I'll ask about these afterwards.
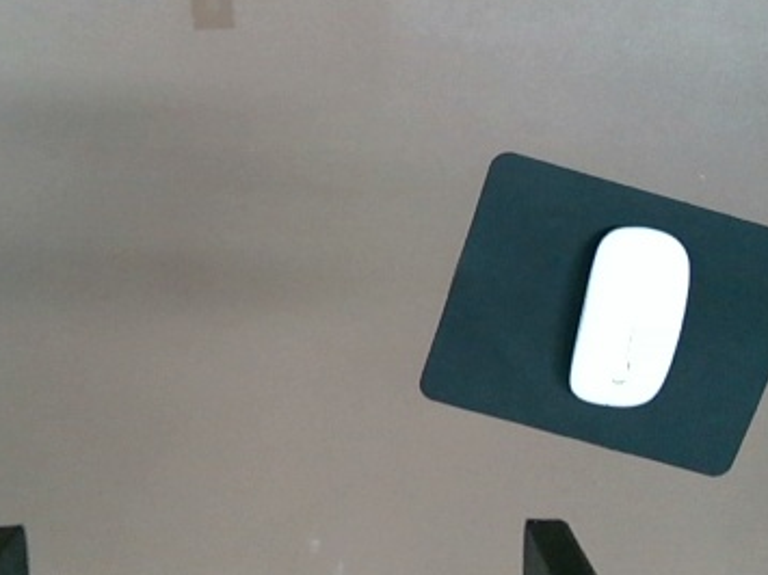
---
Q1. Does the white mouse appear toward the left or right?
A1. right

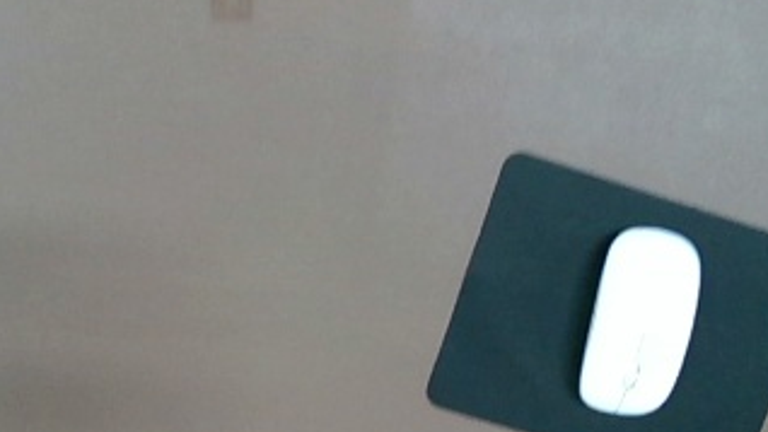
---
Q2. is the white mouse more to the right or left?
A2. right

